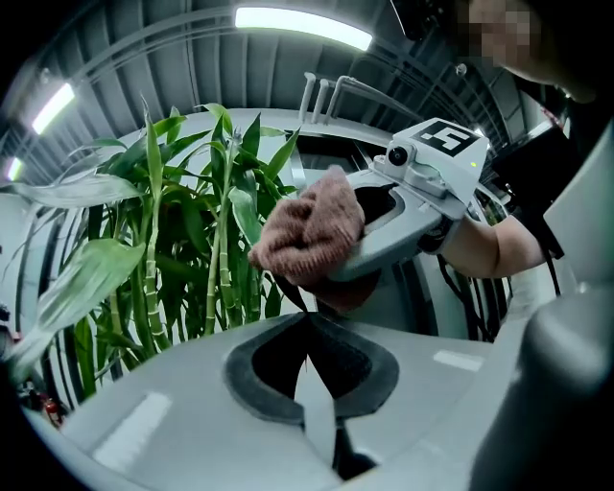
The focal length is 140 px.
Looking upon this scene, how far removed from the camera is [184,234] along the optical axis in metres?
0.217

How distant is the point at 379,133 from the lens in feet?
5.413

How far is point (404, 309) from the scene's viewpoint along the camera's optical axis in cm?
79.3

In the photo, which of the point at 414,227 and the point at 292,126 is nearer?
the point at 414,227

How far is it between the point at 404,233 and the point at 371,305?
812 millimetres

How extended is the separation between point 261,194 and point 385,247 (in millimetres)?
259

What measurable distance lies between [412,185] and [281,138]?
1.305 meters

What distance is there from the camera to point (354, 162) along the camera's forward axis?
1272 millimetres

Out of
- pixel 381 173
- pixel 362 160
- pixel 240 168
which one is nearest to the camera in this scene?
pixel 381 173

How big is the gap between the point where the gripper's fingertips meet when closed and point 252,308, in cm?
18.7

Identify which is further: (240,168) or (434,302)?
(434,302)

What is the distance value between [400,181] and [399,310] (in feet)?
3.164

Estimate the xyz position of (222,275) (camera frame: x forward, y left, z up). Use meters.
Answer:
(0.195, 0.126, -0.051)

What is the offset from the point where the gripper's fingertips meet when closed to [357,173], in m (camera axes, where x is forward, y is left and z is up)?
(0.035, -0.047, 0.129)

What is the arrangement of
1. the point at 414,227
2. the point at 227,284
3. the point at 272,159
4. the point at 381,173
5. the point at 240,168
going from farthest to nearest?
1. the point at 272,159
2. the point at 240,168
3. the point at 227,284
4. the point at 381,173
5. the point at 414,227

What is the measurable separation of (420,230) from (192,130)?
5.933ft

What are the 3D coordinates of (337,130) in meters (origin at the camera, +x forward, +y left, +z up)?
(1.360, -0.337, 1.232)

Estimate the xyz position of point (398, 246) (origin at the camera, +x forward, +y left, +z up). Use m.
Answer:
(0.103, -0.073, -0.004)

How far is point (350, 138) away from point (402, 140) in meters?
1.500

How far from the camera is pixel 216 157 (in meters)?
0.235

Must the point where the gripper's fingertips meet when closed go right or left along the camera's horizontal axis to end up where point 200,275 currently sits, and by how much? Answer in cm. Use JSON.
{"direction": "left", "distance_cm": 23.2}

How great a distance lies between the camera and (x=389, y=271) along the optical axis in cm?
87.8

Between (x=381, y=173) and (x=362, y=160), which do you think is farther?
(x=362, y=160)

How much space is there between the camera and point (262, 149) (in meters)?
0.976

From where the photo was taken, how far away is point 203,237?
203 mm

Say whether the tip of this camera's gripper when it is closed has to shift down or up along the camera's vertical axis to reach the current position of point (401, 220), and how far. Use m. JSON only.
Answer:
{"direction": "up", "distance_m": 0.072}

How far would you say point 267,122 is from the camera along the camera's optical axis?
1173 mm
